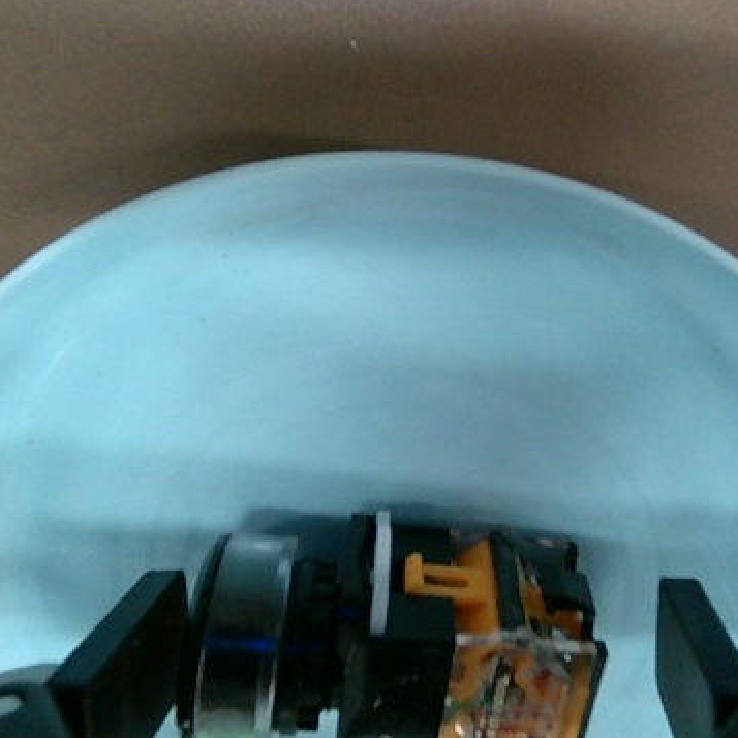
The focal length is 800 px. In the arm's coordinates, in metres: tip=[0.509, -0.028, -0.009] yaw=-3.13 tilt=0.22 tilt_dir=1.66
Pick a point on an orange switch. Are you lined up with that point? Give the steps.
Orange switch: pixel (439, 643)
Going straight down, the gripper lands at: (429, 596)
Offset right in the picture: about 0.003 m
Offset up in the picture: about 0.020 m (measured in the arm's xy plane; from this camera angle, the point appears below the landing spot)
Picture right, in the arm's axes = (cos(yaw), sin(yaw)) = (cos(-3.13), sin(-3.13)) = (-1.000, -0.012)
Picture up, in the arm's axes = (-sin(yaw), cos(yaw)) = (0.012, -1.000)
Move = offset right * picture right + offset up * picture up = 0.003 * (-1.000, -0.012) + 0.020 * (0.012, -1.000) = (-0.003, -0.020) m
New position = tip + move = (0.509, -0.028) + (-0.003, -0.020) = (0.506, -0.048) m
Distance to move = sqrt((-0.003)^2 + (-0.020)^2) = 0.02022 m
Lined up (within 0.02 m)? 0.02022 >= 0.02, so no
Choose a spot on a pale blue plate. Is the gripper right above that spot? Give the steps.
Pale blue plate: pixel (397, 325)
Going straight down, the gripper lands at: (429, 596)
Offset right in the picture: about -0.003 m
Offset up in the picture: about 0.063 m
Picture right, in the arm's axes = (cos(yaw), sin(yaw)) = (cos(-3.13), sin(-3.13)) = (-1.000, -0.012)
Picture up, in the arm's axes = (-sin(yaw), cos(yaw)) = (0.012, -1.000)
Move = offset right * picture right + offset up * picture up = -0.003 * (-1.000, -0.012) + 0.063 * (0.012, -1.000) = (0.004, -0.063) m
New position = tip + move = (0.509, -0.028) + (0.004, -0.063) = (0.513, -0.091) m
Distance to move = sqrt(0.004^2 + (-0.063)^2) = 0.063 m
Lined up (within 0.02 m)? 0.063 >= 0.02, so no
